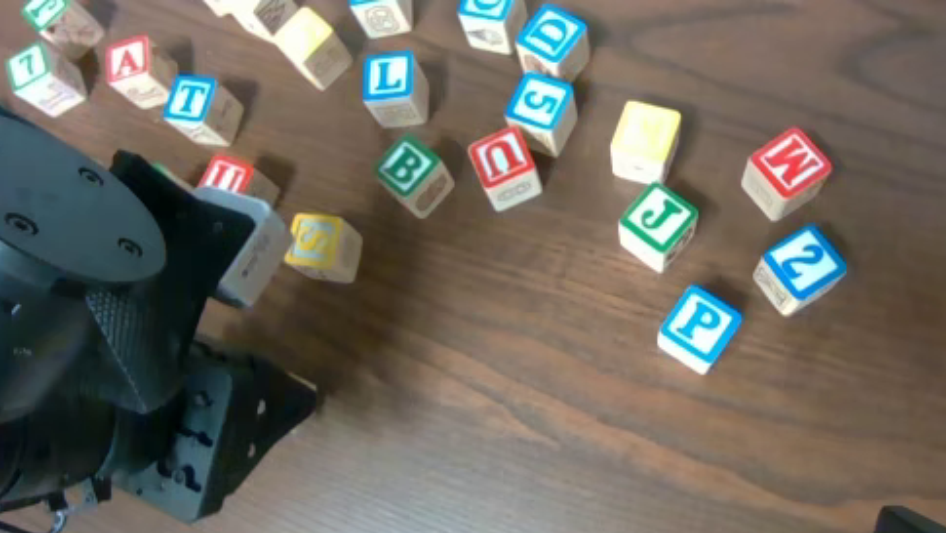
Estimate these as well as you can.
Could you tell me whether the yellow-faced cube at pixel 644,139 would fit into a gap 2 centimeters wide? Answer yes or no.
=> no
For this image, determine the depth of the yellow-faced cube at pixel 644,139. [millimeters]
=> around 333 millimeters
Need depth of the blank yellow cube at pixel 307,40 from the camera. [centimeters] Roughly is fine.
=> around 38 centimeters
